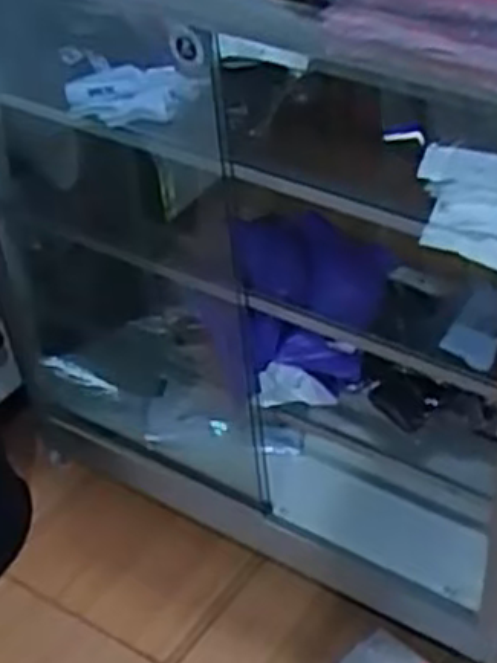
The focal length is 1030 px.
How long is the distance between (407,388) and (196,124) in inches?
18.28

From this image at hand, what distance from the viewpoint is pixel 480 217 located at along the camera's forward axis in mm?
1079

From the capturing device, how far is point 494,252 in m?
1.089

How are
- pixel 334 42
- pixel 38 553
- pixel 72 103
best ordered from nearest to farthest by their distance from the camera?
pixel 334 42
pixel 72 103
pixel 38 553

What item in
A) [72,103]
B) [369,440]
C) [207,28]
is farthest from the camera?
[369,440]

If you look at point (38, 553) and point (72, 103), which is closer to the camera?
point (72, 103)

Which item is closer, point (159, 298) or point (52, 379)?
point (159, 298)

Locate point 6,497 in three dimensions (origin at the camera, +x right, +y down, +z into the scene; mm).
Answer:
(-449, 310, 1929)

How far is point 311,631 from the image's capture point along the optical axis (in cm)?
161.9

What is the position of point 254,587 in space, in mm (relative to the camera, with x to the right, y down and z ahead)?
(10, 423, 1673)

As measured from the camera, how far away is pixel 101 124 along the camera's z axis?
137.9 centimetres

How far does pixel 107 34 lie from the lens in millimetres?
1257

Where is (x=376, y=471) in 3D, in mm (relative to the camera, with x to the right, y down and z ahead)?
(205, 223, 1616)

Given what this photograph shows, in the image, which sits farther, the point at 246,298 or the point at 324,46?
the point at 246,298

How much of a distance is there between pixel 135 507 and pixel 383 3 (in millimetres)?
1118

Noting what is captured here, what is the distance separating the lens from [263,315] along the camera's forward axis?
1.444m

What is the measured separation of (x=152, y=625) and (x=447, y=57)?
3.563ft

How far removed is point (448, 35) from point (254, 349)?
66.9 centimetres

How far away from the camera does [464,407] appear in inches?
55.45

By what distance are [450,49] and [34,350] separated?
3.560ft

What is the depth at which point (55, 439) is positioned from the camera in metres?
1.913

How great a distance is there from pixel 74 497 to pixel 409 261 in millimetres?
768

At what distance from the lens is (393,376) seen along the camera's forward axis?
1.431m
